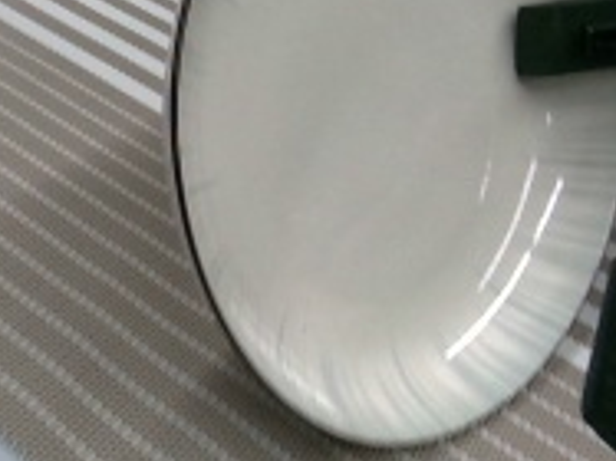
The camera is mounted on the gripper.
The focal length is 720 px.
Can you tell how far the plate seen at (x=403, y=146) is from the camera?

approx. 9.2 inches

Of point (x=159, y=21) and point (x=21, y=251), which has the smaller depth?

point (x=21, y=251)

Depth of point (x=275, y=350) from the viewer?

approx. 7.1 inches

